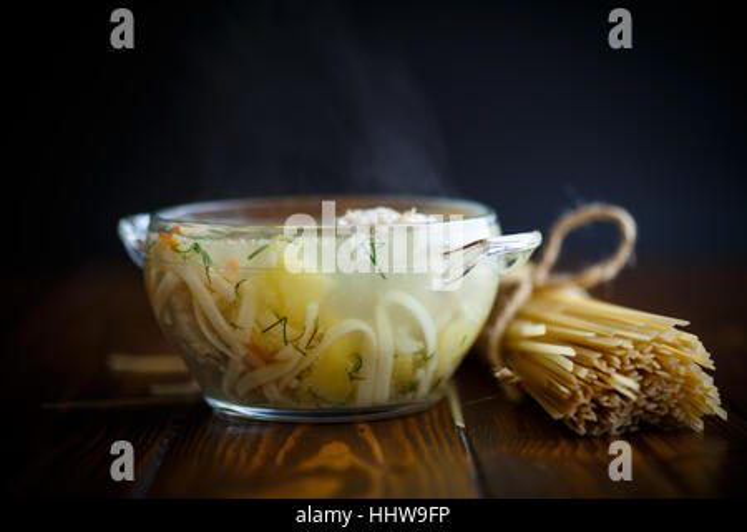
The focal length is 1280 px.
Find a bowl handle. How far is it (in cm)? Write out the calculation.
Pixel: (493, 248)
Opposite edges: (447, 270), (541, 240)
Size in the image = sqrt((541 - 447)^2 + (270 - 240)^2) = 99 px
Real size ≈ 4.2 cm
Distance from the camera = focal length * real size / size in the image = 1280 * 4.2 / 99 = 54.3 cm
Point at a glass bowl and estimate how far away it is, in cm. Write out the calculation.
Pixel: (322, 300)
Opposite edges: (150, 300), (492, 300)
Size in the image = 492 - 150 = 342 px
Real size ≈ 14.0 cm
Distance from the camera = focal length * real size / size in the image = 1280 * 14.0 / 342 = 52.4 cm
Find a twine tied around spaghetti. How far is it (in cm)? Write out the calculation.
Pixel: (555, 280)
Opposite edges: (483, 353), (621, 208)
Size in the image = sqrt((621 - 483)^2 + (353 - 208)^2) = 200 px
Real size ≈ 10.1 cm
Distance from the camera = focal length * real size / size in the image = 1280 * 10.1 / 200 = 64.6 cm
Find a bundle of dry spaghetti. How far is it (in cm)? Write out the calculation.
Pixel: (595, 346)
Opposite edges: (505, 281), (703, 423)
Size in the image = sqrt((703 - 505)^2 + (423 - 281)^2) = 244 px
Real size ≈ 10.1 cm
Distance from the camera = focal length * real size / size in the image = 1280 * 10.1 / 244 = 53.0 cm
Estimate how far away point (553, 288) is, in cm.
65.7
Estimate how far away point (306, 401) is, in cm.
53.2
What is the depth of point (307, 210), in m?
0.632
